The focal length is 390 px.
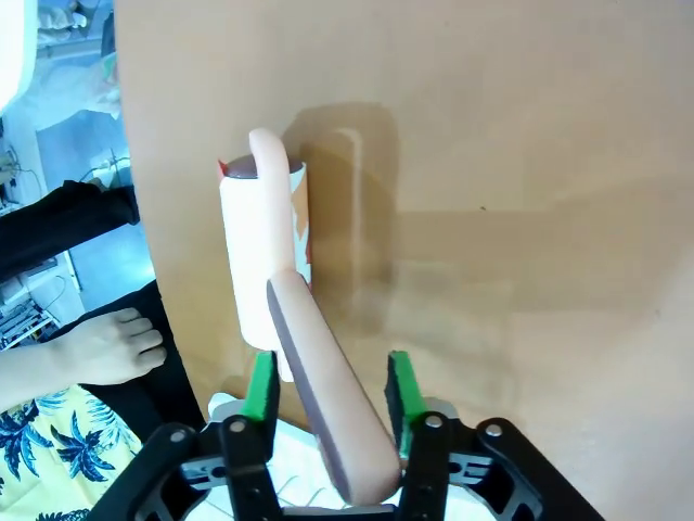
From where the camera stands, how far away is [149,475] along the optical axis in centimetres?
8.0

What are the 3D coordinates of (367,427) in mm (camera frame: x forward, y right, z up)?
(105, 6, -45)

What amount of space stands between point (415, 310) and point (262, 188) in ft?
0.368

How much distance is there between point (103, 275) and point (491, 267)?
7.852 feet

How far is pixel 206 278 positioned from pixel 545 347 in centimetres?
25.7

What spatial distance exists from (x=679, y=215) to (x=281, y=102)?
21.1 centimetres

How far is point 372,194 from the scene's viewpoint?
0.204 m

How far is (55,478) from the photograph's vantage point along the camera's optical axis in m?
0.345

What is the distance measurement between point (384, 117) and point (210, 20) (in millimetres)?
134

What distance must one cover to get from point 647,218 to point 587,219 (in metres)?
0.030

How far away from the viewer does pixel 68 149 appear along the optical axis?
1691mm

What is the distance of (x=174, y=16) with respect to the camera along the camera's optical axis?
8.37 inches

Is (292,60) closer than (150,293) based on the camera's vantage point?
Yes

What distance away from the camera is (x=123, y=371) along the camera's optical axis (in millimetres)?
416

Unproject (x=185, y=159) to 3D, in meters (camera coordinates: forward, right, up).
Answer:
(0.263, -0.118, 0.080)

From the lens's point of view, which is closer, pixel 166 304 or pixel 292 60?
pixel 292 60

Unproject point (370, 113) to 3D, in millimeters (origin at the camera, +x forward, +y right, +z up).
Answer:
(184, 11, 77)

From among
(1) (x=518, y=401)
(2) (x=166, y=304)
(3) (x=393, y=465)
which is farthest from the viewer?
(2) (x=166, y=304)

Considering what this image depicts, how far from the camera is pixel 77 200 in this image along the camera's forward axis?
1.289 meters

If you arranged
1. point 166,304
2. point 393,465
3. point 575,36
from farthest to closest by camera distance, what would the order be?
point 166,304, point 575,36, point 393,465

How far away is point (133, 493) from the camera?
0.073 metres

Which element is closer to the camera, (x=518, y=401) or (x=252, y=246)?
(x=252, y=246)

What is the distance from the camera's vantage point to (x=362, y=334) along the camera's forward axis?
0.251 m
